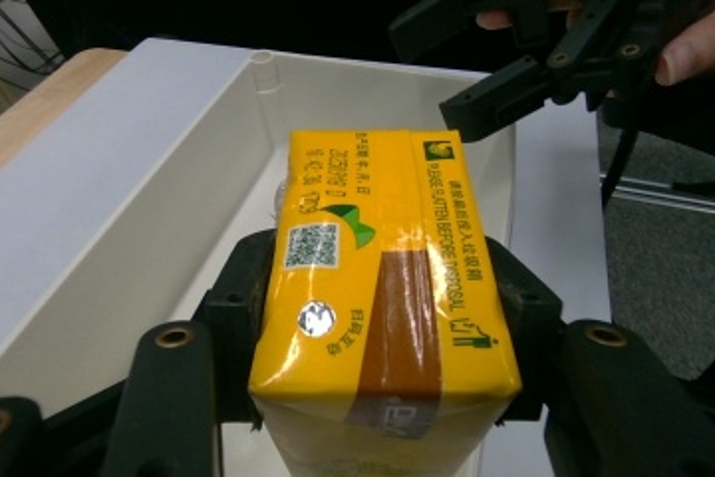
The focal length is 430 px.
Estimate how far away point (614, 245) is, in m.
1.02
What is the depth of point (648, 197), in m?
1.10
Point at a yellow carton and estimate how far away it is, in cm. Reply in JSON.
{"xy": [386, 382], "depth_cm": 6.8}
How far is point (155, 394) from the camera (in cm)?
5.7
